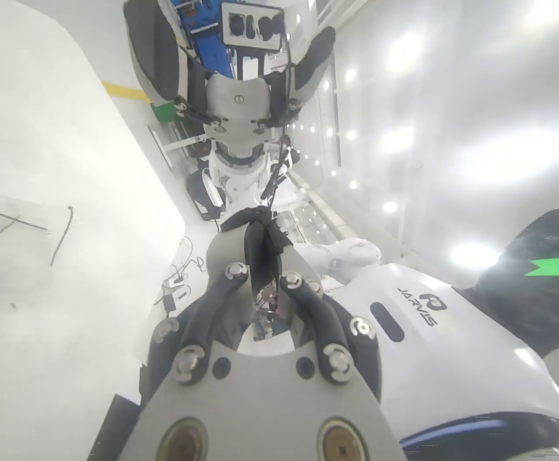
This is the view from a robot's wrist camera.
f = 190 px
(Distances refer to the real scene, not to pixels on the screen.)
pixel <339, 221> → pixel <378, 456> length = 6.80 m.
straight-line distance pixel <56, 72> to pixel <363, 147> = 5.97 m.
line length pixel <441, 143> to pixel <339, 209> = 3.20 m.
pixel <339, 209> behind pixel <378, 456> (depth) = 6.42 m.
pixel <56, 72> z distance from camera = 0.40 m.
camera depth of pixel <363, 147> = 5.23 m.
